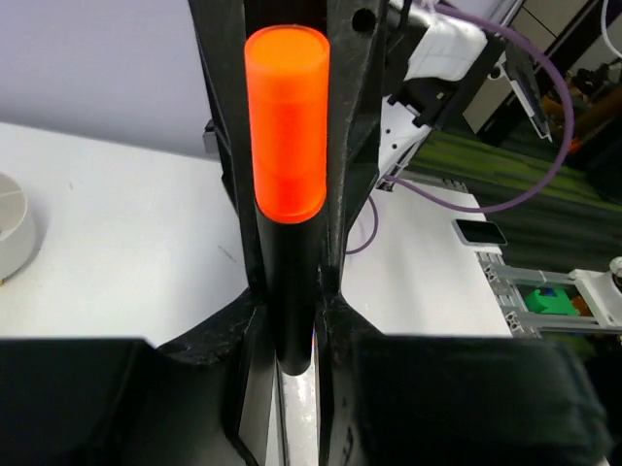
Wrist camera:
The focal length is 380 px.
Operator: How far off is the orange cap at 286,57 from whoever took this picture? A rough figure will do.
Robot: Estimated at 0.07 m.
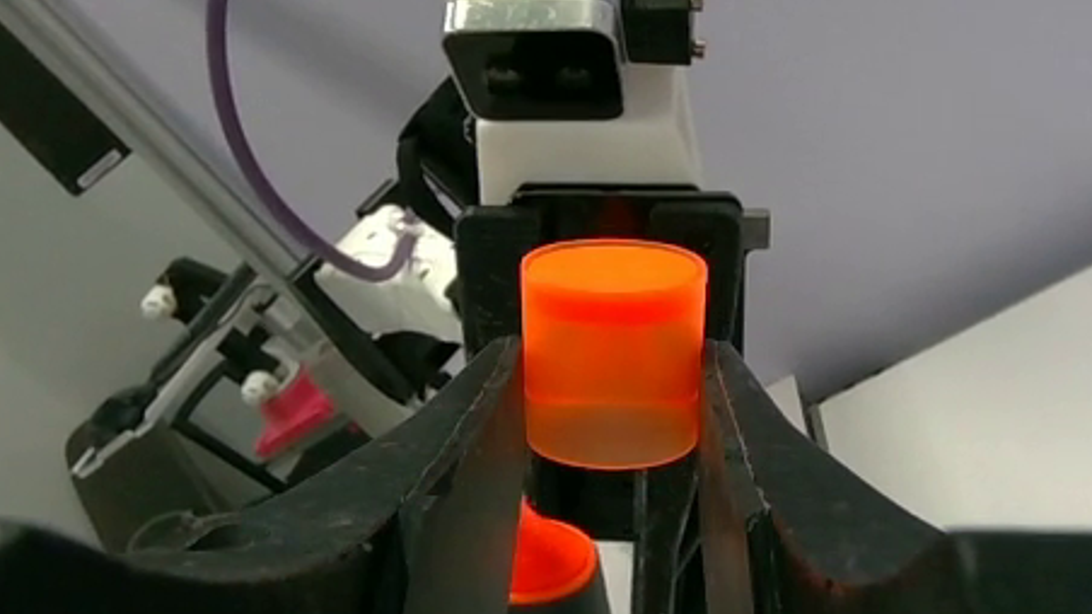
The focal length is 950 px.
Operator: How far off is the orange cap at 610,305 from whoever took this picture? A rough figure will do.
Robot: Estimated at 0.13 m.
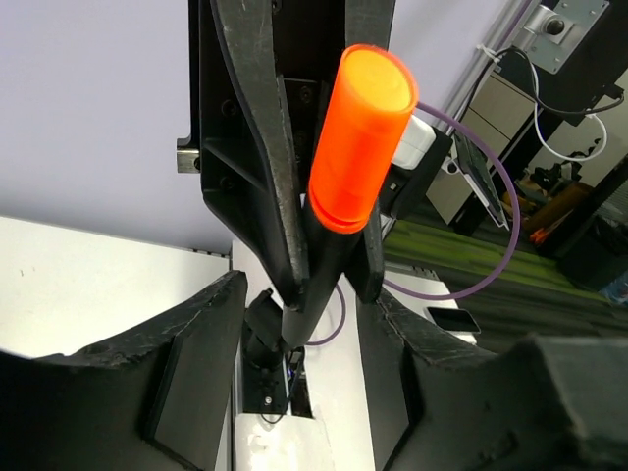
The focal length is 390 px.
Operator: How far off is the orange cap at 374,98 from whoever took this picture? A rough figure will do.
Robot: Estimated at 0.08 m.
